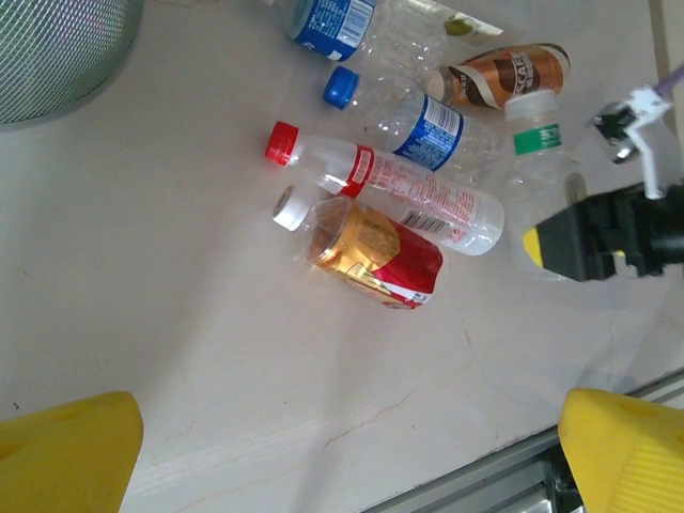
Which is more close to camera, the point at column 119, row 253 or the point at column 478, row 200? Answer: point at column 119, row 253
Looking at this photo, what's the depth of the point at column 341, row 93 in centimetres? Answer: 32.4
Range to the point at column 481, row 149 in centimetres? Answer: 36.7
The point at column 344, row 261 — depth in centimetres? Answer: 30.0
